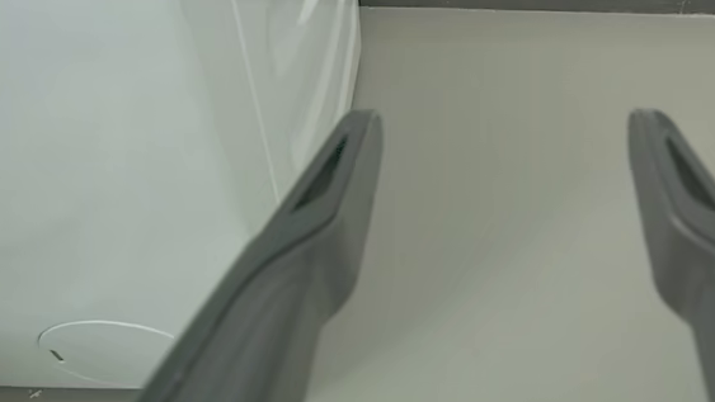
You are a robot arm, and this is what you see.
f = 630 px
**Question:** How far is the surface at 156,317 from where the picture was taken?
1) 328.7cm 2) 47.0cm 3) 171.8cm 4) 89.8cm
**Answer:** 2

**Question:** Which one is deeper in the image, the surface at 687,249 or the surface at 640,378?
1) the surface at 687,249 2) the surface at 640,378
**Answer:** 2

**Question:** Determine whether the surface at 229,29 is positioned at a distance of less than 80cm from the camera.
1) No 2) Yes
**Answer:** 2

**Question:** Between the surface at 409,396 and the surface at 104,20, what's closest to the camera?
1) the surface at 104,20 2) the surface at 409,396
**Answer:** 1

